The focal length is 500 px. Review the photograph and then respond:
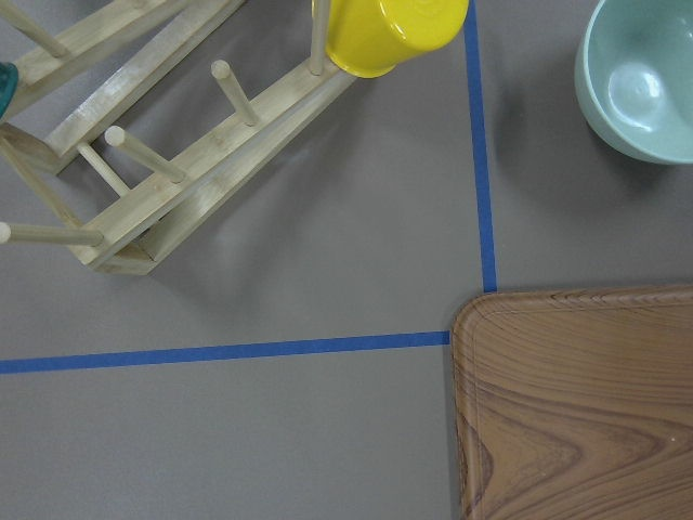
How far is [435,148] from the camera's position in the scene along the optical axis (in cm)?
38.1

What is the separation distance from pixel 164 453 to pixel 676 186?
1.407 feet

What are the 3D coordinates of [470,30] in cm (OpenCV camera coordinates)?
(9.4, -17.7, 38.5)

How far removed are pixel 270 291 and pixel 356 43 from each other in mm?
181

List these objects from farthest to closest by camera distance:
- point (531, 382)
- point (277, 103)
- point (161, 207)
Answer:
point (531, 382), point (277, 103), point (161, 207)

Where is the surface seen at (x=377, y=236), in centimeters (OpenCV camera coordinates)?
(2.3, -2.0, 37.7)

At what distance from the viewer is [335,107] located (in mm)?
382

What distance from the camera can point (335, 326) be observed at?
0.373 meters

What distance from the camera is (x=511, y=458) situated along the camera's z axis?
357mm

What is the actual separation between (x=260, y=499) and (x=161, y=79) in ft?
1.056

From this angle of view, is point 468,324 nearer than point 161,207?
No

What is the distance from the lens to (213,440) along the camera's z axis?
1.209 ft

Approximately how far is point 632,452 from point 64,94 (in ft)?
1.620

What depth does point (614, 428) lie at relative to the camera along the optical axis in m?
0.357

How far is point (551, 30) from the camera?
0.384m

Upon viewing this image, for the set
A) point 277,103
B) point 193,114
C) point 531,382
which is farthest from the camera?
point 193,114

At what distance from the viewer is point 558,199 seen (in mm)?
378

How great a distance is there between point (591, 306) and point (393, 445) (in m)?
0.175

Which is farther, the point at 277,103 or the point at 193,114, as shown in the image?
the point at 193,114

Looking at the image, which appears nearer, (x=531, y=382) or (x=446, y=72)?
(x=531, y=382)

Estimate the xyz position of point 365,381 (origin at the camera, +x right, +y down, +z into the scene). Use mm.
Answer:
(13, 87, 370)

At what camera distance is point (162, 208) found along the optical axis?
0.961ft

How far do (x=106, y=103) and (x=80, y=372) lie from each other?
198 millimetres
